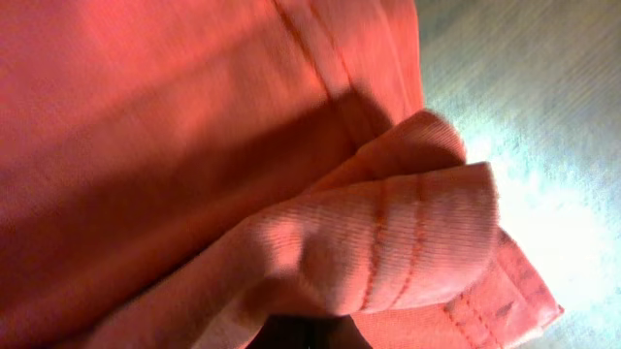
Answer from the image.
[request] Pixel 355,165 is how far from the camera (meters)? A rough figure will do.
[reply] 0.08 m
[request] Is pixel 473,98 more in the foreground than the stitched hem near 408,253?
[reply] No
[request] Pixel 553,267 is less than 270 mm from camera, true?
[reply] Yes
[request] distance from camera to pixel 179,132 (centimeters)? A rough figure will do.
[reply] 8 cm
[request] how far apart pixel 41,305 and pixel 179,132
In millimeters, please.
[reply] 59 mm
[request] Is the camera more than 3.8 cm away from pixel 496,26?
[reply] Yes
